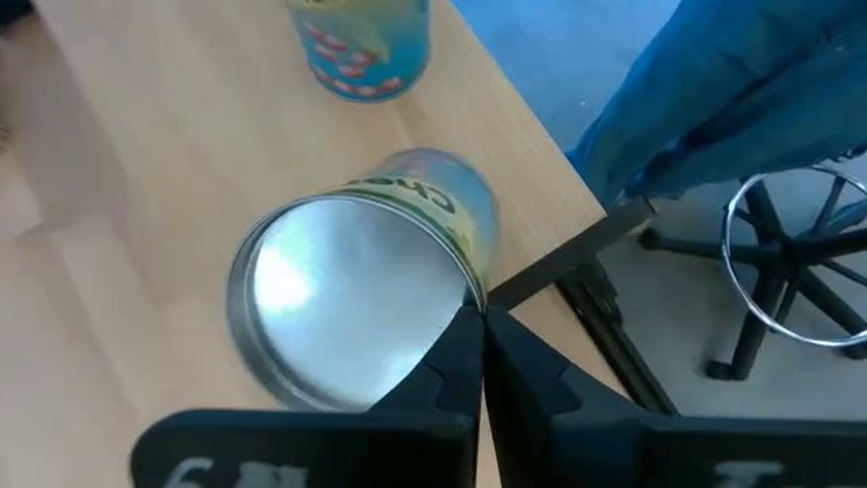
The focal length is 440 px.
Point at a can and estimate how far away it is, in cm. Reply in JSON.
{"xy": [366, 35], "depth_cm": 18.3}
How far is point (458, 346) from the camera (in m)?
0.080
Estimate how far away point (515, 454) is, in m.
0.075
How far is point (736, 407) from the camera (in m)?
1.098
